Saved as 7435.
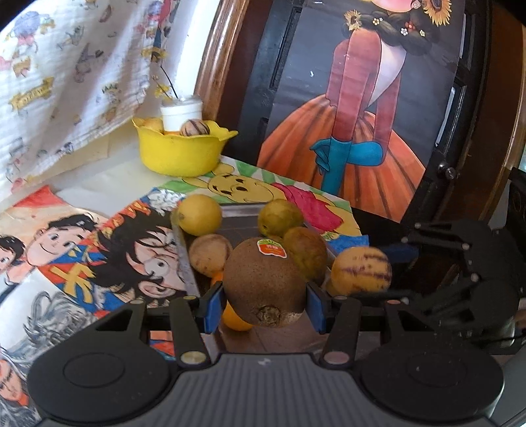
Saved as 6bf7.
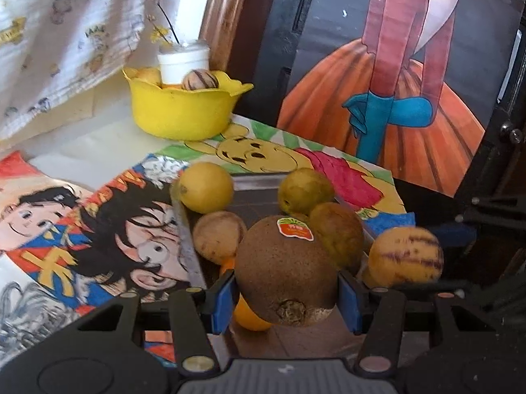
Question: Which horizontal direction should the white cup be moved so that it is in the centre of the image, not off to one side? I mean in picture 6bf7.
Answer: right

